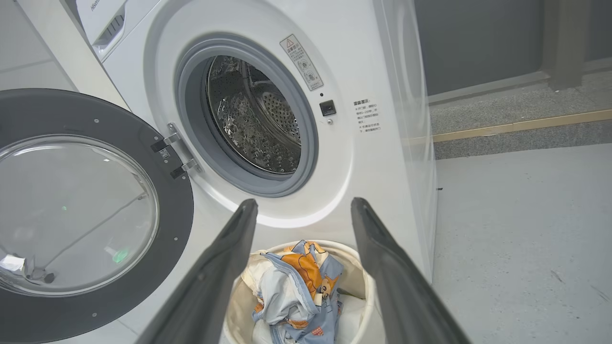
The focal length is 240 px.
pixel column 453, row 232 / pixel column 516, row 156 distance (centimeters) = 44.9
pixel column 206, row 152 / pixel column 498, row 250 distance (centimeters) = 76.1
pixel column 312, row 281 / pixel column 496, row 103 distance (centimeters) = 102.2
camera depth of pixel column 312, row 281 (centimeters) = 43.6
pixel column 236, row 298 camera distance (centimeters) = 48.5
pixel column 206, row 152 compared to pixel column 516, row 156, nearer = pixel column 206, row 152
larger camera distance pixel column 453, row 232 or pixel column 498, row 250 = pixel column 453, row 232
